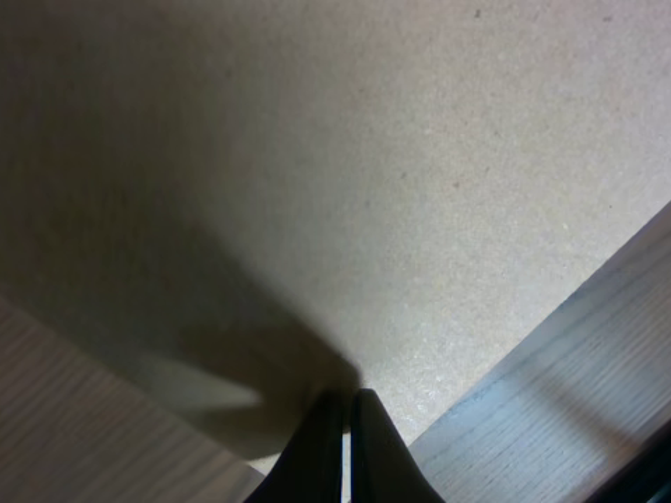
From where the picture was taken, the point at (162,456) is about 8.0 inches away.
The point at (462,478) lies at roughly 10.0 inches from the camera.
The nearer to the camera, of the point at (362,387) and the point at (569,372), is the point at (362,387).
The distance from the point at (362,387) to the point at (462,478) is 7.9 inches.
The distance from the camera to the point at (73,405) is 7.4 inches.
